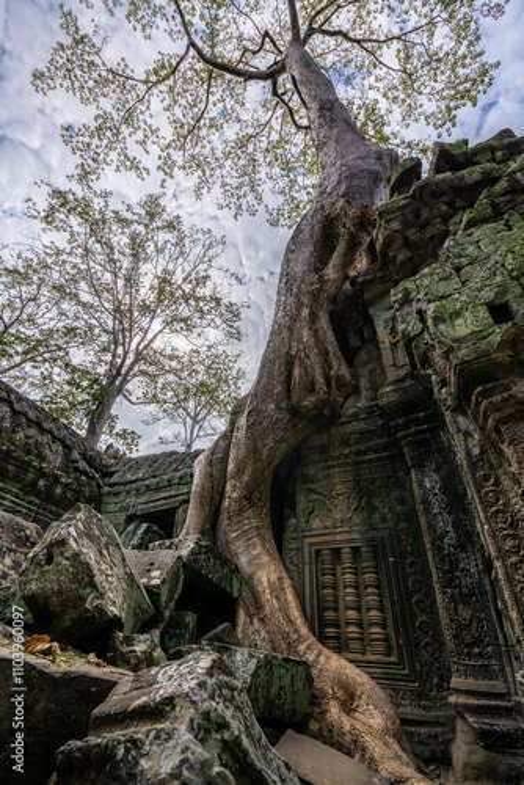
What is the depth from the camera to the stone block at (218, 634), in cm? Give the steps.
Edge pixels: (200, 639), (240, 643)
Real size across the line of sight ≈ 24.4 cm
Size in pixels = √((240 - 200)² + (643 - 639)²) = 40 px
Focal length ≈ 390 px
Depth = focal length · real size / size in pixels = 390 · 24.4 / 40 = 237.9 cm
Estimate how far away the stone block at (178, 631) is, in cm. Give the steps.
Edge pixels: (176, 610), (176, 647)
Real size across the line of sight ≈ 20.9 cm
Size in pixels = 647 - 610 = 37 px
Depth = focal length · real size / size in pixels = 390 · 20.9 / 37 = 220.3 cm
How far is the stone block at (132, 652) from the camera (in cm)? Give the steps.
Edge pixels: (106, 652), (166, 657)
Real size across the line of sight ≈ 23.7 cm
Size in pixels = √((166 - 106)² + (657 - 652)²) = 60 px
Depth = focal length · real size / size in pixels = 390 · 23.7 / 60 = 154.1 cm
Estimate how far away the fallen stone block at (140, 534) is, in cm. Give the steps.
Edge pixels: (120, 538), (165, 538)
Real size across the line of sight ≈ 40.5 cm
Size in pixels = 165 - 120 = 45 px
Depth = focal length · real size / size in pixels = 390 · 40.5 / 45 = 351.0 cm
